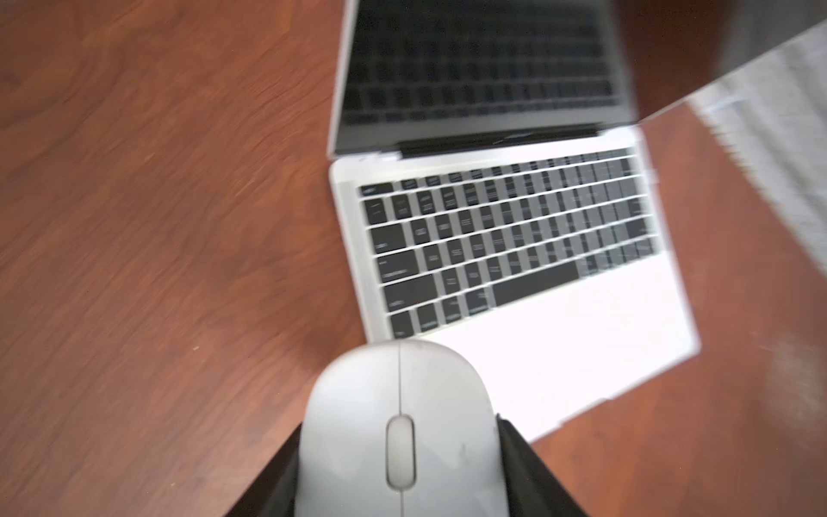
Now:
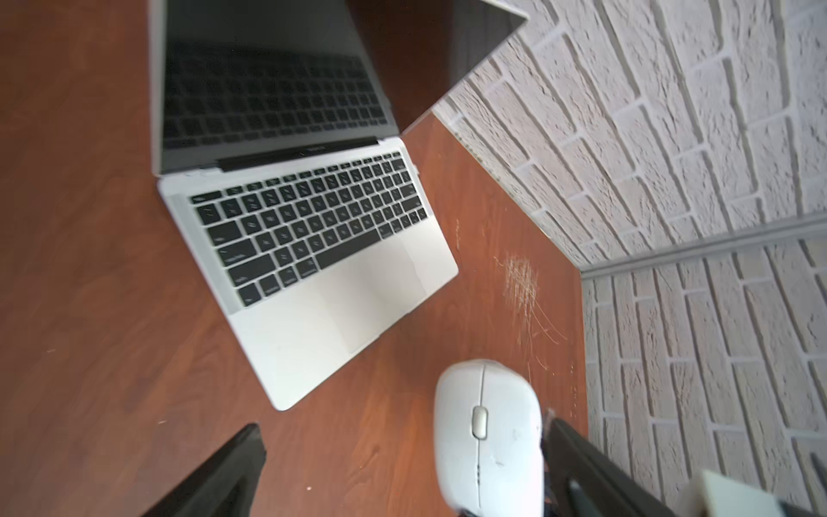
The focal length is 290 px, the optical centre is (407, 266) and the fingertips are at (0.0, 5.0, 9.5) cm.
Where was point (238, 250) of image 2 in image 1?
[399, 263]
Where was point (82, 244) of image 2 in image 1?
[245, 229]
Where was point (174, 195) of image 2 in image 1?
[343, 183]
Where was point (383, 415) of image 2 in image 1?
out of view
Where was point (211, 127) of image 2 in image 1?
[398, 100]
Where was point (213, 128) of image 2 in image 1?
[400, 101]
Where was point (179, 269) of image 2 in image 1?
[332, 277]
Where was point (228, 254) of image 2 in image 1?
[387, 267]
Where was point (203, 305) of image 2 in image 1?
[347, 328]
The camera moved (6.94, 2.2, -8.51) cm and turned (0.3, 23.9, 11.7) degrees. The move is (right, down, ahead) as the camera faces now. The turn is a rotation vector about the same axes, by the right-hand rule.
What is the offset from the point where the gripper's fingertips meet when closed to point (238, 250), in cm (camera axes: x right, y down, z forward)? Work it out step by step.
Same point in image 1: (399, 263)
Lens distortion: small
Without the rotation = (399, 263) rotated by (-0.3, -23.9, -11.7) degrees = (269, 280)
Parallax in x = 269 − 238 = 31 px
Pixels from centre = 269 − 407 = -138 px
Depth = (focal length × move right − pixels from centre × move ahead) ÷ parallax = (290 × 6.94 − (-138) × (-8.51)) ÷ 31 = (2012.6 − 1174.38) ÷ 31 = 838.22 ÷ 31 = 27.0 cm
Right of the camera = (x − centre x) × depth ÷ focal length = (238 − 407) × 27.0 ÷ 290 = -15.7 cm
Down from the camera = (y − centre y) × depth ÷ focal length = (250 − 266) × 27.0 ÷ 290 = -1.5 cm
From the fingertips = (right, down, depth) − fingertips = (-15.7, -1.5, 27.0) − (0.0, 5.0, 9.5) = (-15.7, -6.5, 17.5) cm
Between the fingers? no
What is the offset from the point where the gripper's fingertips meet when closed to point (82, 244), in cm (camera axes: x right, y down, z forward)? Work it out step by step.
Same point in image 1: (245, 229)
Lens distortion: small
Without the rotation = (245, 229) rotated by (-0.3, -23.9, -11.7) degrees = (15, 279)
Parallax in x = 15 − 82 = -67 px
Pixels from centre = 15 − 407 = -392 px
Depth = (focal length × move right − pixels from centre × move ahead) ÷ parallax = (290 × 6.94 − (-392) × (-8.51)) ÷ (-67) = (2012.6 − 3335.92) ÷ (-67) = -1323.32 ÷ (-67) = 19.8 cm
Right of the camera = (x − centre x) × depth ÷ focal length = (82 − 407) × 19.8 ÷ 290 = -22.2 cm
Down from the camera = (y − centre y) × depth ÷ focal length = (244 − 266) × 19.8 ÷ 290 = -1.5 cm
From the fingertips = (right, down, depth) − fingertips = (-22.2, -1.5, 19.8) − (0.0, 5.0, 9.5) = (-22.2, -6.5, 10.3) cm
Between the fingers? no
